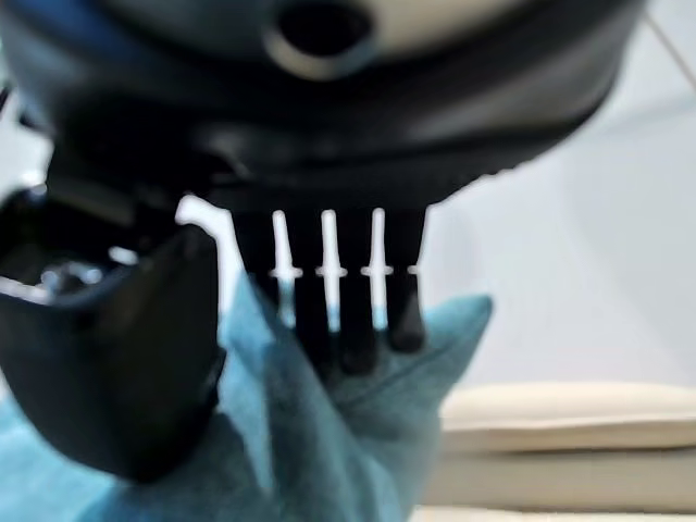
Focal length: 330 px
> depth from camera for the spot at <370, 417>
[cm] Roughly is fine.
~10 cm
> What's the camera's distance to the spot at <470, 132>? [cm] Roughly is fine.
~5 cm
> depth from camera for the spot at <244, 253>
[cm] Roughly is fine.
~10 cm
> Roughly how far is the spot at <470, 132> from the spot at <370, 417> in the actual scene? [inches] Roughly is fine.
~3 in
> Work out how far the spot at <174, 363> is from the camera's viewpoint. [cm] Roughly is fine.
~6 cm
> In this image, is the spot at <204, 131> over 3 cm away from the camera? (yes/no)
yes
